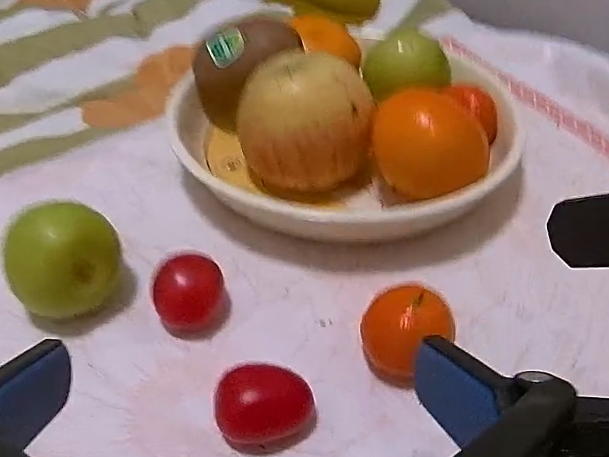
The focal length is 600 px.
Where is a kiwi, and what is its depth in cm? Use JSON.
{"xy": [224, 61], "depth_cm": 32.6}
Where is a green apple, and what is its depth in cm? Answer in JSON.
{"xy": [60, 253], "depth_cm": 23.7}
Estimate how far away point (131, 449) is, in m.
0.21
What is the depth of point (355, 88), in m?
0.28
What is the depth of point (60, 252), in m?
0.24
